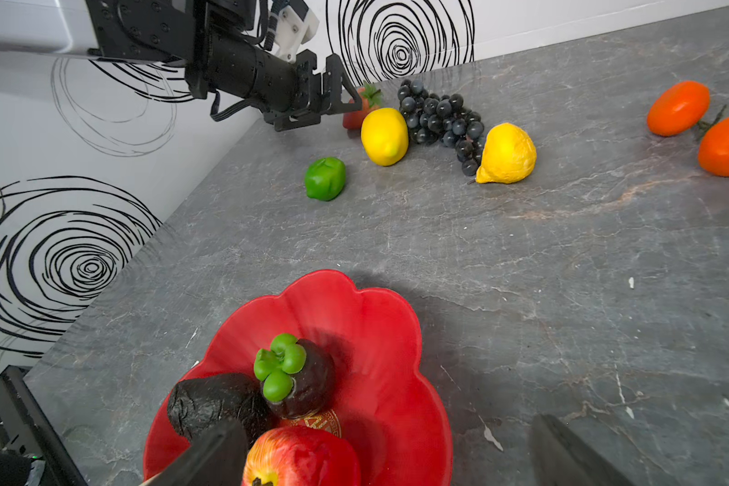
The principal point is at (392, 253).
Question: Output the position of the yellow lemon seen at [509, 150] relative to the camera: x, y, z in metres, axes x right, y down, z forward.
Answer: (0.119, -0.097, 0.294)

Question: Please state where the red apple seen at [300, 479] is relative to the camera as three numbers (x, y, z) in metres, using axes x right, y down, z forward.
Answer: (-0.048, 0.117, 0.171)

